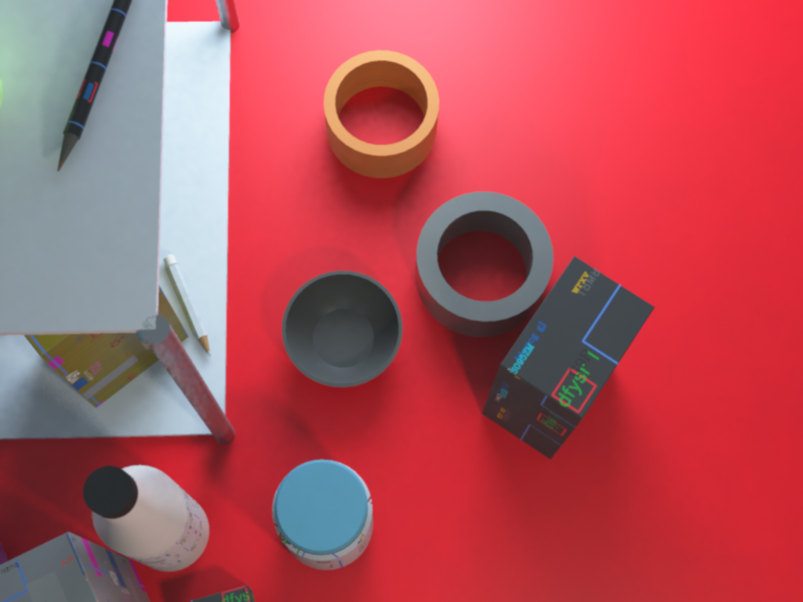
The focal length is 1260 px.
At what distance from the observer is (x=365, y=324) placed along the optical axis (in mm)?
1022

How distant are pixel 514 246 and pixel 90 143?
0.424 metres

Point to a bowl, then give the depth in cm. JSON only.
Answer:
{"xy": [342, 328], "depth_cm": 102.1}

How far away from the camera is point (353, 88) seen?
3.518 feet

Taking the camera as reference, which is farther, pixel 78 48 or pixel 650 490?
pixel 650 490

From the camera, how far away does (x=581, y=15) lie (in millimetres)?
1109

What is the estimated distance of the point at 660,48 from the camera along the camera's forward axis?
110.1 cm

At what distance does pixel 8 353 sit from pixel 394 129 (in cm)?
36.7

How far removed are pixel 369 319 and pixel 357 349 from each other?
2.7cm

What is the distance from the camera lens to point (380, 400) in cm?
100.9

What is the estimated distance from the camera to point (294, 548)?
885 millimetres

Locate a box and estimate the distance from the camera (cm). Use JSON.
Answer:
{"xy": [565, 357], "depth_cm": 84.9}

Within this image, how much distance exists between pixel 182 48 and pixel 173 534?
1.476ft

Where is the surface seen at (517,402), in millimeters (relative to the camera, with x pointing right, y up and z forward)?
(83, -73, 904)

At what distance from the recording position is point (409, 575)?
0.970 meters

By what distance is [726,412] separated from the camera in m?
1.010

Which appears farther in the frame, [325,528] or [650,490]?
[650,490]

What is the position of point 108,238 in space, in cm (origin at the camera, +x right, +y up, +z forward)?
(-16.5, 3.5, 70.9)

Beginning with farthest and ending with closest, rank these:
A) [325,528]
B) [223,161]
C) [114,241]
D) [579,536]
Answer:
[223,161]
[579,536]
[325,528]
[114,241]
